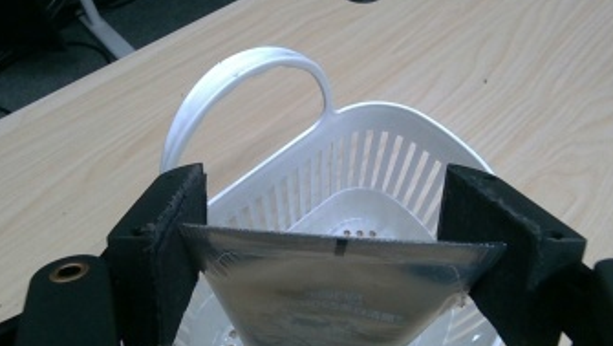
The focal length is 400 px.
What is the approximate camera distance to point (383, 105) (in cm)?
20.0

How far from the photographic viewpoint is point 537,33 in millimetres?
400

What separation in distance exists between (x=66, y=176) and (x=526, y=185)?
1.132 ft

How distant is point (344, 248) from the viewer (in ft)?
0.22

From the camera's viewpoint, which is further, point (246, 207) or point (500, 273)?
point (246, 207)

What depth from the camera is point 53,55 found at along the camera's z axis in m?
1.42

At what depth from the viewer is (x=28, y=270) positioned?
0.26m

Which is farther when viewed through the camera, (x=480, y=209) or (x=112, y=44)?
(x=112, y=44)

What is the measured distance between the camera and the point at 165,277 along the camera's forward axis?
0.07 m

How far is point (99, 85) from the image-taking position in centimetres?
35.7

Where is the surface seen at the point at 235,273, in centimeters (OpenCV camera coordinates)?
(-1.3, 1.9, 7.3)

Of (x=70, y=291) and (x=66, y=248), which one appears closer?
(x=70, y=291)

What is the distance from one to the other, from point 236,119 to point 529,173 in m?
0.23

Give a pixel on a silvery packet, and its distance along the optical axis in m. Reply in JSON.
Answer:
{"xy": [332, 310], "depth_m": 0.079}

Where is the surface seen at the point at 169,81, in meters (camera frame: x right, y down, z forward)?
(-0.127, -0.085, 0.360)

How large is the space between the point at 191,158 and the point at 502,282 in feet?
0.88

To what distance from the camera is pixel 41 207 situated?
0.925 feet

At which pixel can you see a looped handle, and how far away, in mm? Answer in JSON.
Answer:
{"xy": [244, 63], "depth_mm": 136}
